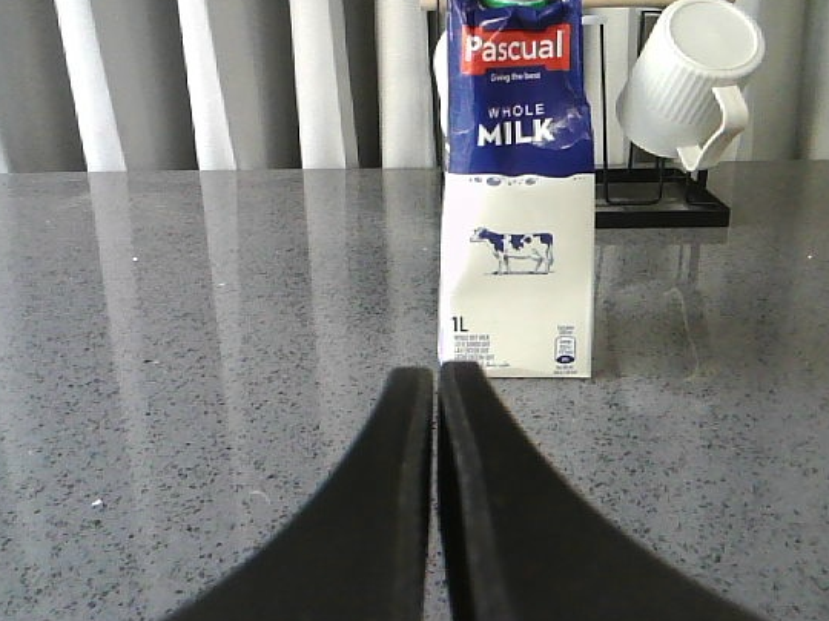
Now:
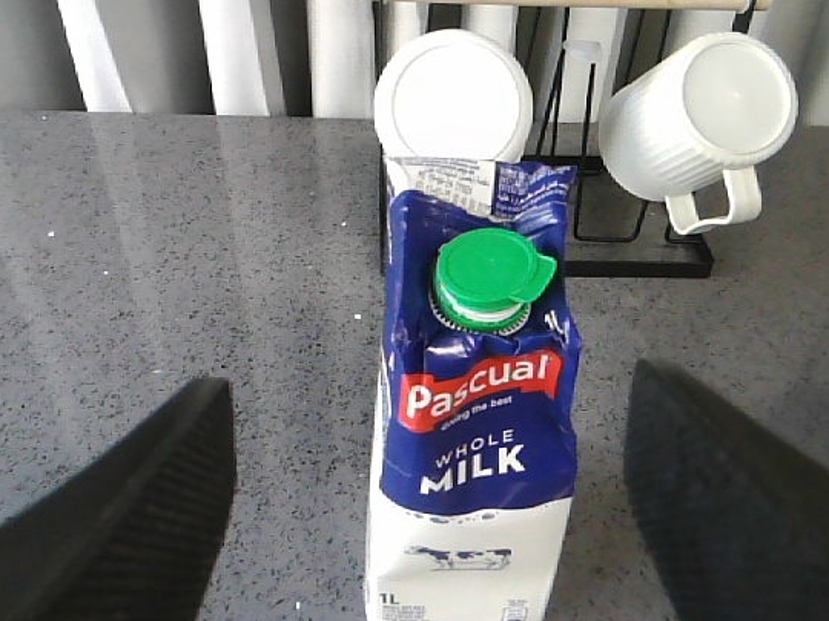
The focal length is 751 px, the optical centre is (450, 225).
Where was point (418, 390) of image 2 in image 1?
[472, 39]
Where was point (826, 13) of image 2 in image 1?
[805, 60]
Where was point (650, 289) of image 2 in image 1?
[676, 232]
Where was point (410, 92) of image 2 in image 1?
hidden
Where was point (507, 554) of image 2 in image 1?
[550, 242]
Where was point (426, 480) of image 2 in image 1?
[481, 129]
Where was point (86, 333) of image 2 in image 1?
[203, 262]
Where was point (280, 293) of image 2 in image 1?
[359, 240]
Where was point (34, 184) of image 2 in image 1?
[159, 202]
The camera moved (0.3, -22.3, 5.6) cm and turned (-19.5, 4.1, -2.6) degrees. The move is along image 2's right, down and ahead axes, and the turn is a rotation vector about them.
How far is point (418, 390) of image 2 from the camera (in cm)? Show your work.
In image 1: (472, 39)
Lens distortion: small
With the camera's turn undone = (472, 39) rotated by (19.5, -4.1, 2.6) degrees = (433, -270)
Parallax in y = -270 - 390 = -660 px
Pixels from centre = -270 - 225 = -495 px
Depth = (focal length * move down - pixels from centre * move ahead) / parallax = (751 * (-22.3) - (-495) * 5.6) / (-660) = (-16747.3 - (-2772)) / (-660) = -13975.3 / (-660) = 21.2 cm
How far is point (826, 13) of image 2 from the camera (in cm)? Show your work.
In image 1: (805, 60)
Lens distortion: small
With the camera's turn undone = (805, 60) rotated by (19.5, -4.1, 2.6) degrees = (800, -212)
Parallax in y = -212 - 13 = -225 px
Pixels from centre = -212 - 225 = -437 px
Depth = (focal length * move down - pixels from centre * move ahead) / parallax = (751 * (-22.3) - (-437) * 5.6) / (-225) = (-16747.3 - (-2447.2)) / (-225) = -14300.1 / (-225) = 63.6 cm
